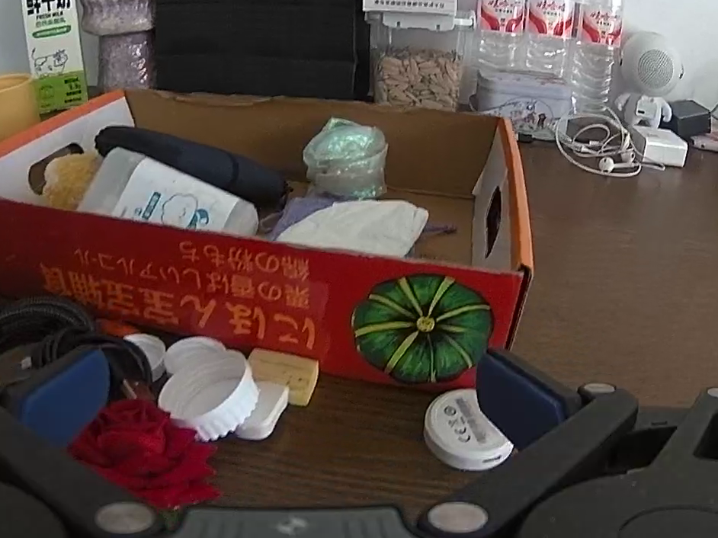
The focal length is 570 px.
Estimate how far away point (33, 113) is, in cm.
54.5
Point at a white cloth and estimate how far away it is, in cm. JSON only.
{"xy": [362, 225], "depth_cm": 33.5}
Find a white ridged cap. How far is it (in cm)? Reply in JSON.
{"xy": [209, 389], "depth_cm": 22.2}
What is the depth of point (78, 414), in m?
0.109
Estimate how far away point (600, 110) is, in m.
0.623
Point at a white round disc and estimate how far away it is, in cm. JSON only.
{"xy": [465, 438], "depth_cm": 20.9}
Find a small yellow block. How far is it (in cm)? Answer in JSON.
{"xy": [290, 373], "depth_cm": 24.6}
